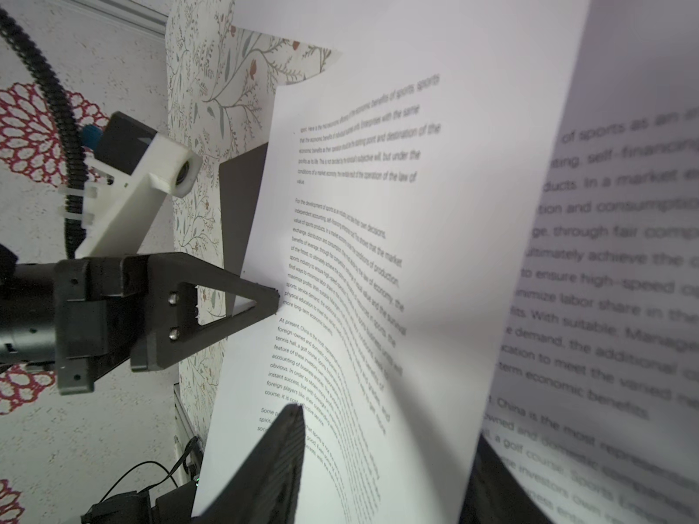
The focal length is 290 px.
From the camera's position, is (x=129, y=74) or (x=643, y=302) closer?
(x=643, y=302)

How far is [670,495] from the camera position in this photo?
0.068 m

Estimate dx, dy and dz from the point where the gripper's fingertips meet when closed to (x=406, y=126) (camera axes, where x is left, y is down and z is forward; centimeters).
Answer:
(-1.4, -9.6, 1.2)

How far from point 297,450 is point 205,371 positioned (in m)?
0.445

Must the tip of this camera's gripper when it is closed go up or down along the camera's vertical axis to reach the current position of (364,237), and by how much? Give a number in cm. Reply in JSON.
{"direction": "up", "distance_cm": 5.9}

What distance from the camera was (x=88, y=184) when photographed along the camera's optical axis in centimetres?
18.6

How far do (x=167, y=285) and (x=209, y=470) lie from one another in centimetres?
17.1

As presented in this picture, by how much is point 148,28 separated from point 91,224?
66.4 cm

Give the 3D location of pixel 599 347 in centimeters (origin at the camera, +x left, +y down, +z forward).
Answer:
(-7.1, 2.3, 7.8)

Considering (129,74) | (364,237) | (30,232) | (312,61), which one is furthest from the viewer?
(129,74)

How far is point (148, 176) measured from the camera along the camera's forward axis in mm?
188

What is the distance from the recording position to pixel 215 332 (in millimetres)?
198

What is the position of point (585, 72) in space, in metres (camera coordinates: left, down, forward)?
(-0.065, -0.049, 0.074)

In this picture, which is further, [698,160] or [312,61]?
[312,61]

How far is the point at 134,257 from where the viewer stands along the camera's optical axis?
173mm

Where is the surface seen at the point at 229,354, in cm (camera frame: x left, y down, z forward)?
(9.8, 7.2, 25.4)

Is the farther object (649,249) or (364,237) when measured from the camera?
(364,237)

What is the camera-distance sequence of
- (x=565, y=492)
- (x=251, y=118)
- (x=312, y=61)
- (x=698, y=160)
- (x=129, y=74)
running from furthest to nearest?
(x=129, y=74)
(x=251, y=118)
(x=312, y=61)
(x=565, y=492)
(x=698, y=160)

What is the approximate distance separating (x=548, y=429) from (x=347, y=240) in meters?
0.110

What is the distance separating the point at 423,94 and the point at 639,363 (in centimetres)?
9.9

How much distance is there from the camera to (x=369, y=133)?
0.132 metres

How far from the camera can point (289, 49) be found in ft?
0.686

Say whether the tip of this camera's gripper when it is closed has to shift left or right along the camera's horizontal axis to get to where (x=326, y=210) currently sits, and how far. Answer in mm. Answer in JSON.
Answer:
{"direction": "left", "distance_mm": 20}

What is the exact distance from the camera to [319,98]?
17.9 cm

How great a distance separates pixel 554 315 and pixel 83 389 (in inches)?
8.39

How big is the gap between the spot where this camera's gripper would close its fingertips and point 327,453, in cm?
10.7

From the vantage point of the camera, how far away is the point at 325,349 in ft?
0.595
